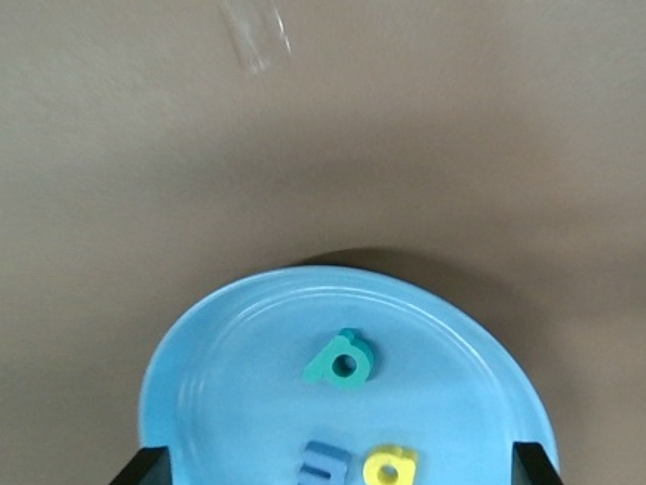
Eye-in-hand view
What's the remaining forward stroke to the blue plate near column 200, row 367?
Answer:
11cm
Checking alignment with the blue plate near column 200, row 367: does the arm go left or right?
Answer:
left
